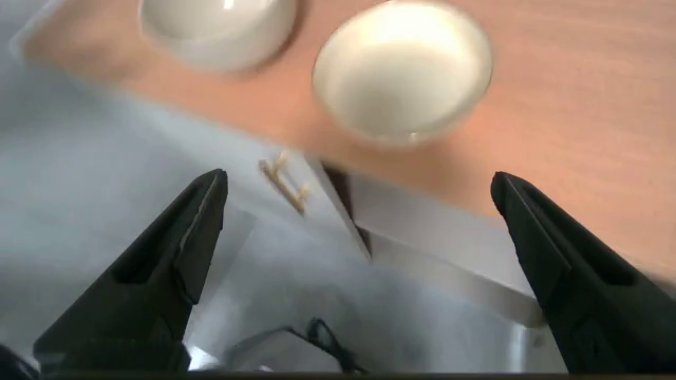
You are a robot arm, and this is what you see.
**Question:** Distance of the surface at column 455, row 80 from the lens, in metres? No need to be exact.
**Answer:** Roughly 0.30 metres.

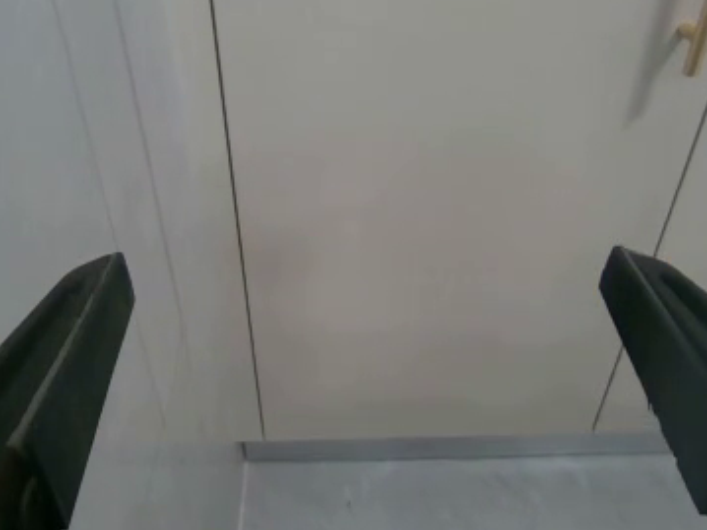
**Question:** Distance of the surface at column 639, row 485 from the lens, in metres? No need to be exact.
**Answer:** Roughly 0.84 metres.

